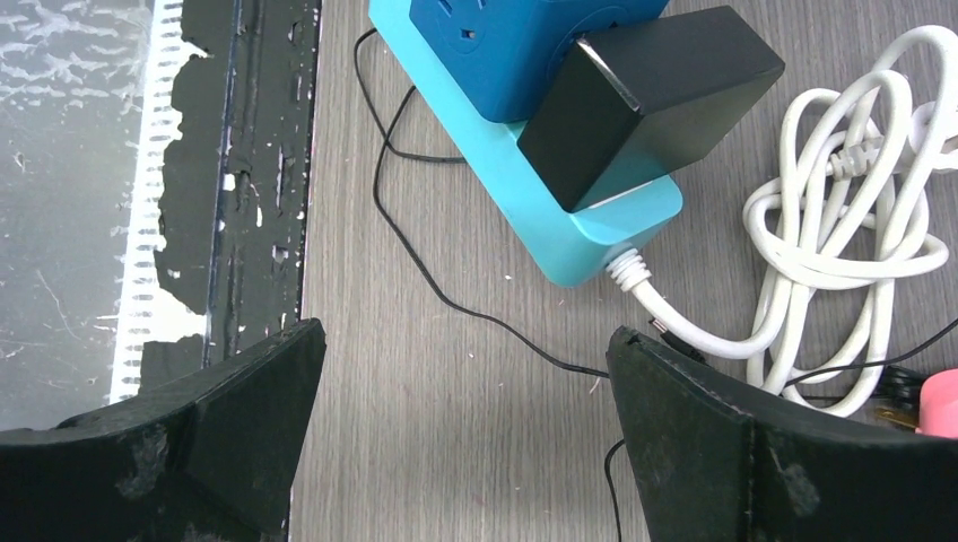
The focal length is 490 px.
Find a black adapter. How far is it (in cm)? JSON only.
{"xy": [663, 79], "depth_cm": 12.6}
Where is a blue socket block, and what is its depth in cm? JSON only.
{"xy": [501, 40], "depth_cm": 13.4}
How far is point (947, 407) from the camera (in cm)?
20.7
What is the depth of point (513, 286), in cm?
28.1
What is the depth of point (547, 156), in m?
0.15
